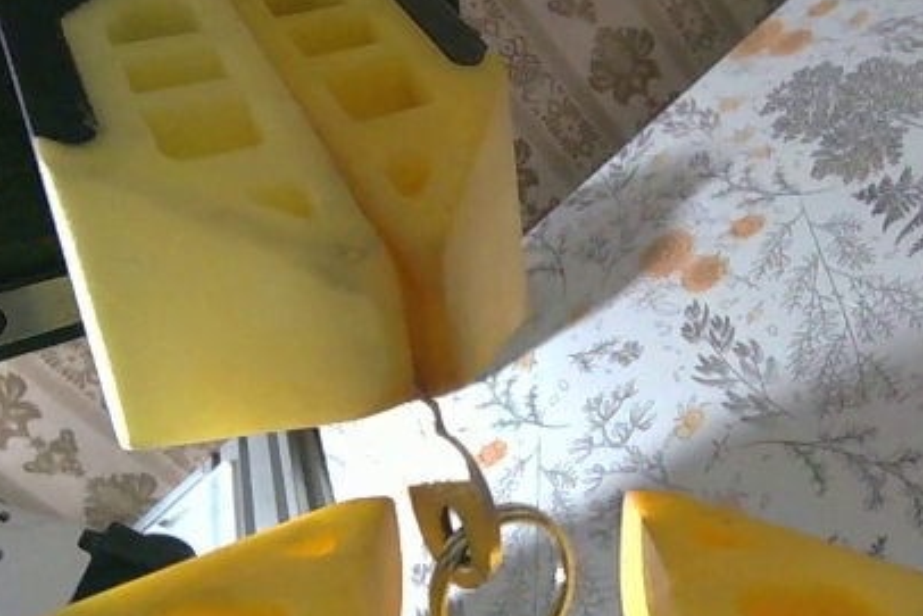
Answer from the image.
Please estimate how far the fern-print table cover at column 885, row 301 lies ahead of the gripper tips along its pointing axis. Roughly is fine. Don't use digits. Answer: Twelve inches.
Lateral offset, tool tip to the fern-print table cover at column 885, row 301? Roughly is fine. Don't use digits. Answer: Right seven inches.
